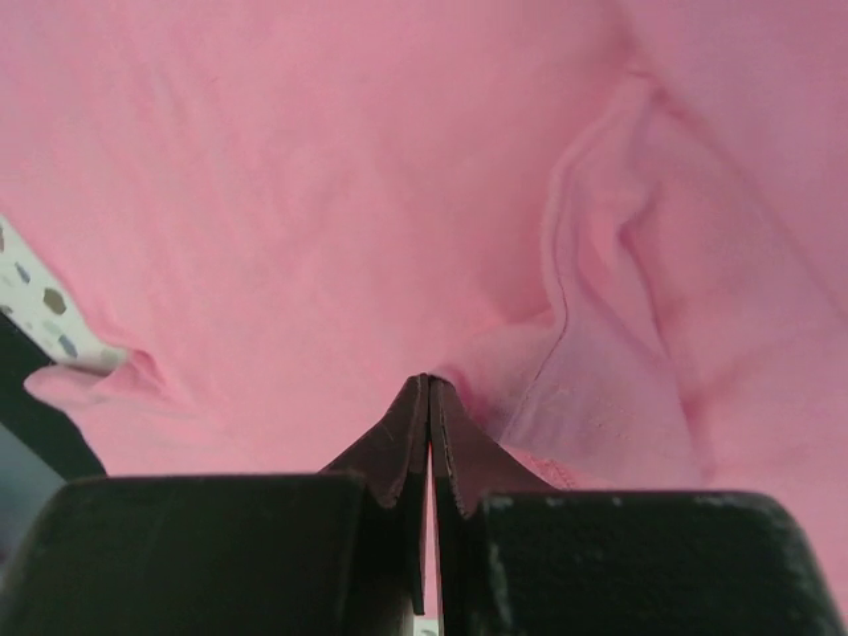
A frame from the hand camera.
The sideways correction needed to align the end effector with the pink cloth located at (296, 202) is 4.8cm left.
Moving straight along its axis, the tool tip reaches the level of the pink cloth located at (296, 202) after 7.1cm.
